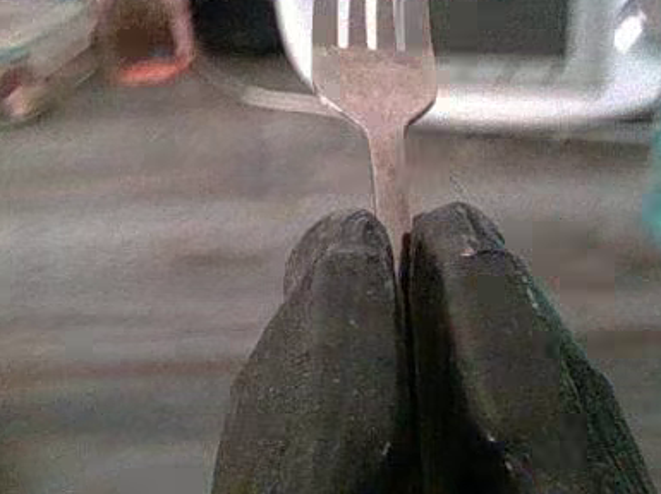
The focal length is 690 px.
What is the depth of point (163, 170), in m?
0.408
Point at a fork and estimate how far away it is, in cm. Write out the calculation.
Pixel: (380, 88)
Endpoints: (313, 63), (433, 63)
Size in the image = 433 - 313 = 120 px
True size ≈ 2.2 cm
Distance = focal length × true size / size in the image = 690 × 2.2 / 120 = 12.7 cm
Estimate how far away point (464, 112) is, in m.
0.401
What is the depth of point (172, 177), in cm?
39.8
